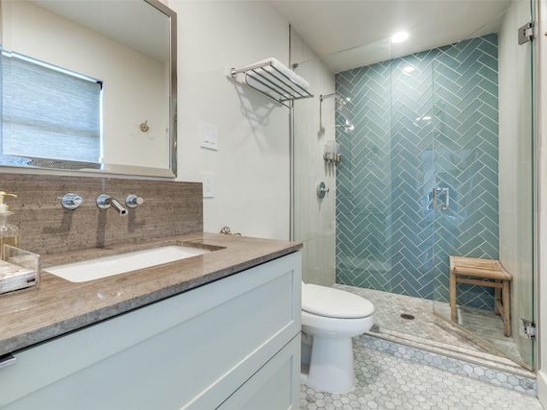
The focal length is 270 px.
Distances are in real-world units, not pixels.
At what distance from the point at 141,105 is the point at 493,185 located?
2.59 meters

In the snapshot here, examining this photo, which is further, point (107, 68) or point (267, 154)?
point (267, 154)

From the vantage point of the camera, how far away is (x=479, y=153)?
2.27 metres

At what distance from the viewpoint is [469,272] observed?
78.0 inches

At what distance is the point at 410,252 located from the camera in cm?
262

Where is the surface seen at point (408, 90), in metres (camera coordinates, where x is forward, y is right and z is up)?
(2.62, 1.30, 1.10)

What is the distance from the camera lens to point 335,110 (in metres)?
2.62

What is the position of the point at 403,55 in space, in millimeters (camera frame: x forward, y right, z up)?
(2658, 1272, 1466)

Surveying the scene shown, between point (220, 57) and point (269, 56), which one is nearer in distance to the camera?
point (220, 57)

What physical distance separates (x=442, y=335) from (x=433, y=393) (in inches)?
22.8

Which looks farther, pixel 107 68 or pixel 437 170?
pixel 437 170

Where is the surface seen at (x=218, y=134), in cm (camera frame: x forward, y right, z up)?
(148, -29, 38)

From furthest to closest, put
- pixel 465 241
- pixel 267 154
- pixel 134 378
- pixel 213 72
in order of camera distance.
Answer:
pixel 465 241
pixel 267 154
pixel 213 72
pixel 134 378

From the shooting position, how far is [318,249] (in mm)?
2513

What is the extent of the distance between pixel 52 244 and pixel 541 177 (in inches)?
83.7

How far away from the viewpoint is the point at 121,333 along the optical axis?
473 mm

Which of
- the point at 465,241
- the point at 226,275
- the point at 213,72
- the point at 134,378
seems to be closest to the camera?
the point at 134,378

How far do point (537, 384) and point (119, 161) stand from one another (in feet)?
7.33

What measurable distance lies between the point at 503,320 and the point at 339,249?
4.30 feet

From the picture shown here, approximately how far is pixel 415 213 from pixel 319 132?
1195 mm

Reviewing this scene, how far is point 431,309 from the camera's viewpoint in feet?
7.61

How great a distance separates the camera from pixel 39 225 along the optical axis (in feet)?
2.68

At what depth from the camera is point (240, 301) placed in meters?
0.73
